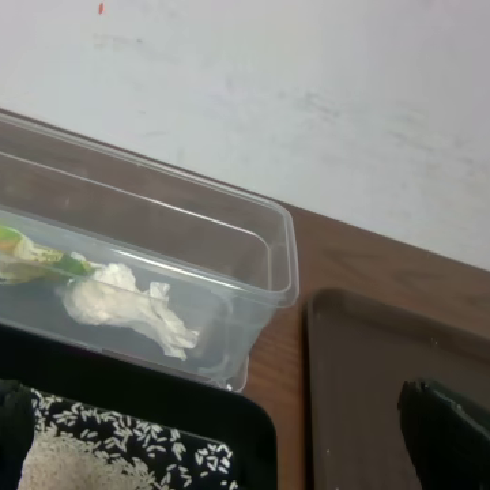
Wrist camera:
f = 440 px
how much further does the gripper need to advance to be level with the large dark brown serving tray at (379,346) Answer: 10.6 in
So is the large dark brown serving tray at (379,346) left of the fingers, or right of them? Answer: right
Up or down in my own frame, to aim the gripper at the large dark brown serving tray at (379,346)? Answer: down
